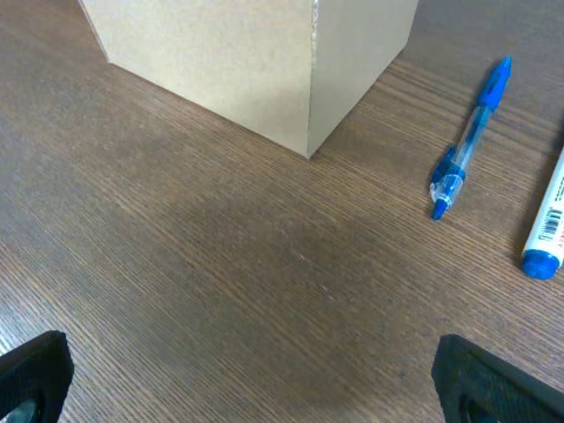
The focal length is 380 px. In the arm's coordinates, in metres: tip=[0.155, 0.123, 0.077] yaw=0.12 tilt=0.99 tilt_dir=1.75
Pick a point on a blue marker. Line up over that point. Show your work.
Blue marker: pixel (545, 247)
Where the gripper would land: (273, 393)
Error right in the image ≈ 0.131 m
Error up in the image ≈ 0.060 m
Image right, in the arm's axes = (cos(yaw), sin(yaw)) = (cos(0.12), sin(0.12)) = (0.993, 0.120)
Image up, in the arm's axes = (-sin(yaw), cos(yaw)) = (-0.120, 0.993)
Move = error right × image right + error up × image up = 0.131 × (0.993, 0.120) + 0.060 × (-0.120, 0.993) = (0.123, 0.075) m
Goal = tip + move = (0.155, 0.123) + (0.123, 0.075) = (0.278, 0.198) m
Distance to move = √(0.123² + 0.075²) = 0.144 m
Lined up before the move (within 0.02 m)? 0.144 ≥ 0.02, so no
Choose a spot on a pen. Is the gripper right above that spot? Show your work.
Pen: pixel (449, 175)
Where the gripper would land: (273, 393)
Error right in the image ≈ 0.102 m
Error up in the image ≈ 0.110 m
Image right, in the arm's axes = (cos(yaw), sin(yaw)) = (cos(0.12), sin(0.12)) = (0.993, 0.120)
Image up, in the arm's axes = (-sin(yaw), cos(yaw)) = (-0.120, 0.993)
Move = error right × image right + error up × image up = 0.102 × (0.993, 0.120) + 0.110 × (-0.120, 0.993) = (0.088, 0.121) m
Goal = tip + move = (0.155, 0.123) + (0.088, 0.121) = (0.243, 0.244) m
Distance to move = √(0.088² + 0.121²) = 0.150 m
Lined up (within 0.02 m)? 0.150 ≥ 0.02, so no
